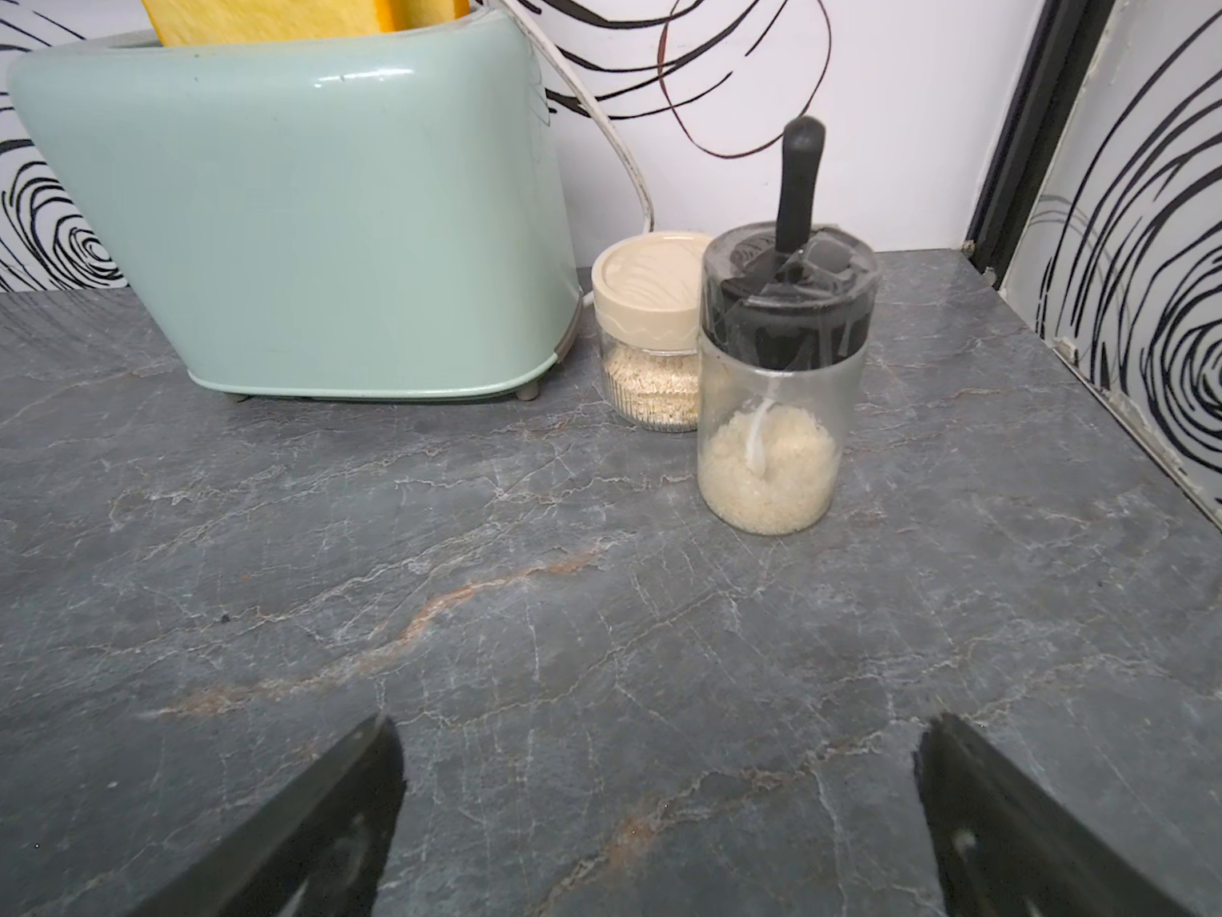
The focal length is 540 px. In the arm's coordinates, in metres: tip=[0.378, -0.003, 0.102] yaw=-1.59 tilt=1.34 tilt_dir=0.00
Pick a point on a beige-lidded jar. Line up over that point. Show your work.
Beige-lidded jar: pixel (649, 346)
Going straight down, the gripper lands at: (683, 889)
Gap right in the image ~ -0.011 m
Gap up in the image ~ 0.178 m
Image right, in the arm's axes = (cos(yaw), sin(yaw)) = (cos(-1.59), sin(-1.59)) = (-0.019, -1.000)
Image up, in the arm's axes = (-sin(yaw), cos(yaw)) = (1.000, -0.019)
Move = gap right * image right + gap up * image up = -0.011 * (-0.019, -1.000) + 0.178 * (1.000, -0.019) = (0.178, 0.008) m
New position = tip + move = (0.378, -0.003) + (0.178, 0.008) = (0.556, 0.005) m
Length of the move = sqrt(0.178**2 + 0.008**2) = 0.178 m
Lined up to begin with (within 0.02 m)? 0.178 >= 0.02, so no
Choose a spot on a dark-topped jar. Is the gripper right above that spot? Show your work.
Dark-topped jar: pixel (777, 390)
Going straight down, the gripper lands at: (683, 889)
Gap right in the image ~ 0.038 m
Gap up in the image ~ 0.117 m
Image right, in the arm's axes = (cos(yaw), sin(yaw)) = (cos(-1.59), sin(-1.59)) = (-0.019, -1.000)
Image up, in the arm's axes = (-sin(yaw), cos(yaw)) = (1.000, -0.019)
Move = gap right * image right + gap up * image up = 0.038 * (-0.019, -1.000) + 0.117 * (1.000, -0.019) = (0.116, -0.040) m
New position = tip + move = (0.378, -0.003) + (0.116, -0.040) = (0.494, -0.043) m
Length of the move = sqrt(0.116**2 + (-0.040)**2) = 0.123 m
Lined up (within 0.02 m)? 0.123 >= 0.02, so no
